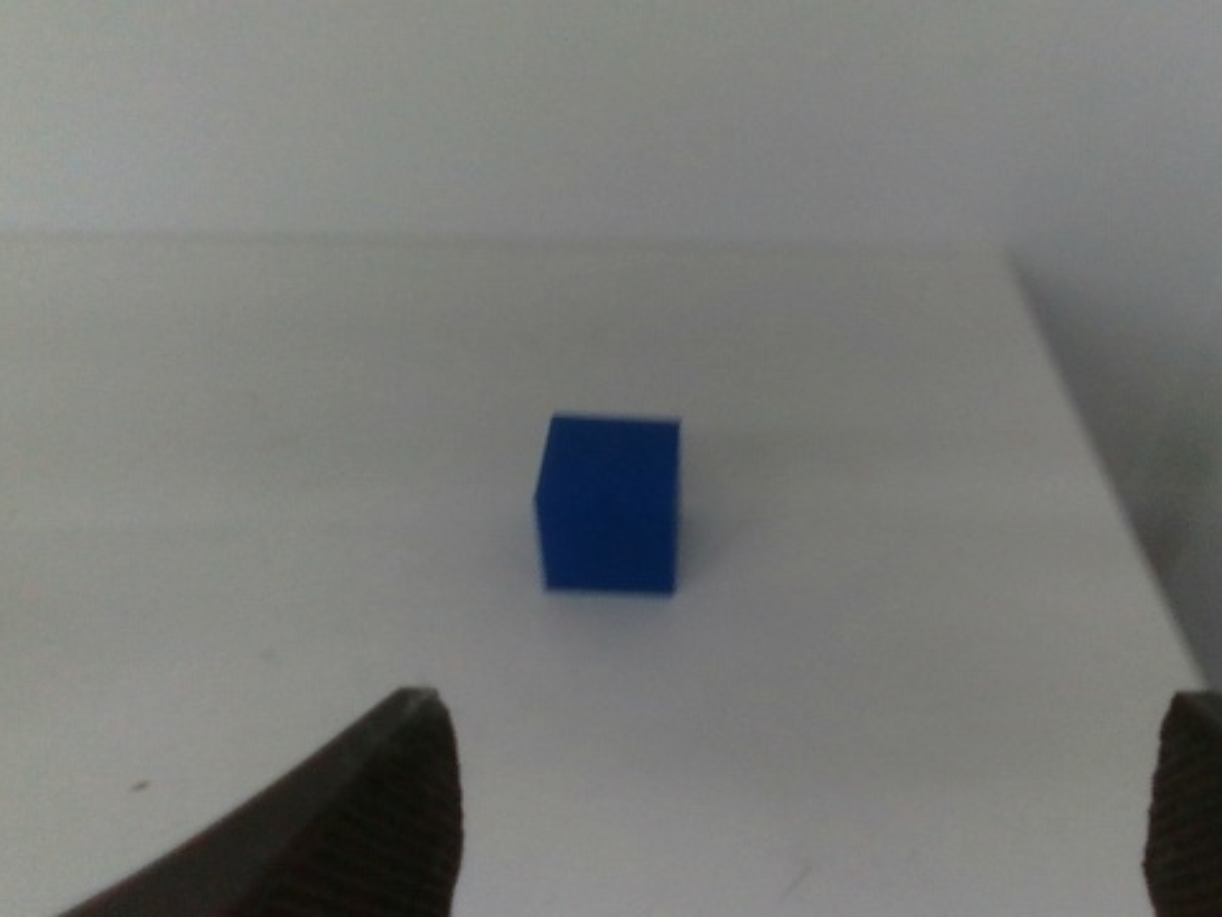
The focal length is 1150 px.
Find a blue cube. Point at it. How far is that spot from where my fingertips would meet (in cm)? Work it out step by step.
Where the fingertips would meet: at (815, 763), depth ≈ 11.9 cm
Blue cube: at (614, 500), depth ≈ 41.5 cm
Ahead = object depth - fingertip depth = 41.5 - 11.9 = 29.6 cm
Right of the fingertips ≈ -5.6 cm
Down from the fingertips ≈ -1.6 cm
Total distance = sqrt(ahead^2 + right^2 + down^2) = sqrt(29.6^2 + (-5.6)^2 + (-1.6)^2) = 30.2 cm
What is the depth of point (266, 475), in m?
0.479
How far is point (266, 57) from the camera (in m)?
0.584
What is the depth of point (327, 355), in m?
0.536
